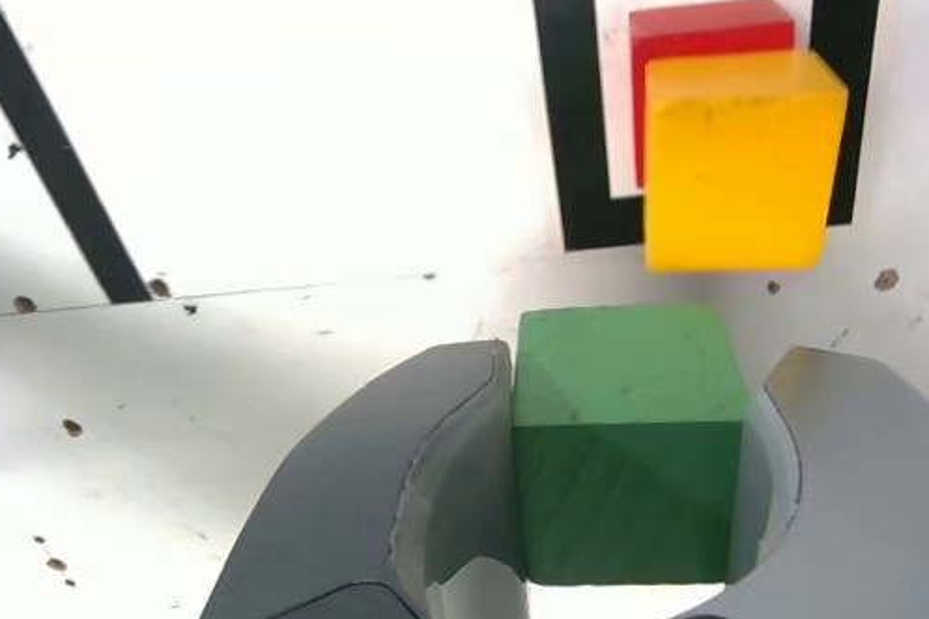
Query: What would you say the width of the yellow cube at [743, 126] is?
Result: approx. 4.0 cm
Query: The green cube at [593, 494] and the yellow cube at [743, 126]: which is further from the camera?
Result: the yellow cube
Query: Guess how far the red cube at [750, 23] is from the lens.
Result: approx. 18.1 cm
